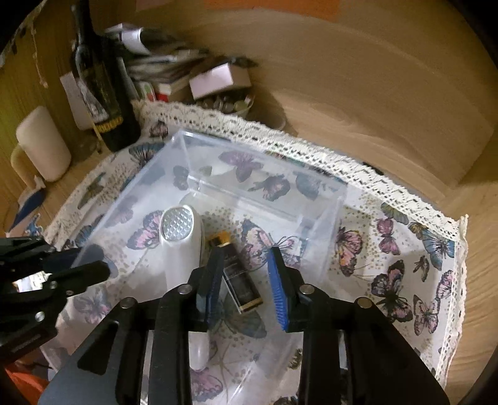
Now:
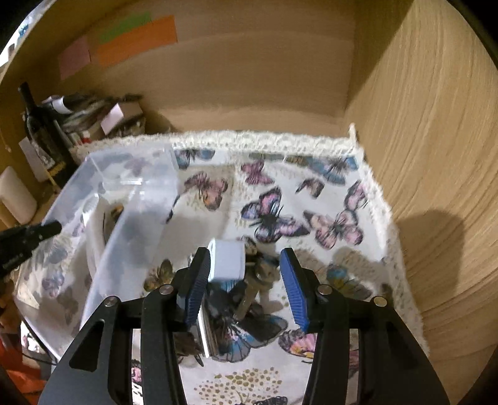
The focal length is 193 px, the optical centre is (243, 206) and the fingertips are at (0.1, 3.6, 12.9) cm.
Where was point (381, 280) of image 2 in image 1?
[432, 365]
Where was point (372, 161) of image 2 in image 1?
[468, 260]
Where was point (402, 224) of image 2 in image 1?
[465, 330]
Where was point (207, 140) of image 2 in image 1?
[342, 167]
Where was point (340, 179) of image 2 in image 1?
[439, 263]
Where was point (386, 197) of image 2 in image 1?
[466, 301]
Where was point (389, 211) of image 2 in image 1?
[463, 315]
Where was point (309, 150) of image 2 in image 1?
[427, 221]
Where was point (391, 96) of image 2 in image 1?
out of view
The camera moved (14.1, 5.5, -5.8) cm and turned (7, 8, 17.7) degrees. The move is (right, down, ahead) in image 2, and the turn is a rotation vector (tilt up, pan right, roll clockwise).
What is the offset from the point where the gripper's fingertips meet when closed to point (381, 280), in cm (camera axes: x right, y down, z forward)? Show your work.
In image 1: (432, 365)
Lens distortion: too large to triangulate
Depth ≈ 14.9 cm
Right of the camera ≈ 14.3 cm
Down from the camera ≈ 7.6 cm
Offset = (right, down, depth) − fingertips = (14.3, 7.6, 14.9) − (0.1, 3.6, 12.9) = (14.2, 4.0, 2.0) cm
Between the fingers? no
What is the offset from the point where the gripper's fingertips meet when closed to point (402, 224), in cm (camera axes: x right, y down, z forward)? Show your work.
In image 1: (465, 330)
Lens distortion: too large to triangulate
Depth ≈ 14.4 cm
Right of the camera ≈ 16.0 cm
Down from the camera ≈ 1.7 cm
Offset = (right, down, depth) − fingertips = (16.0, 1.7, 14.4) − (0.1, 3.6, 12.9) = (15.9, -1.9, 1.5) cm
Between the fingers? no
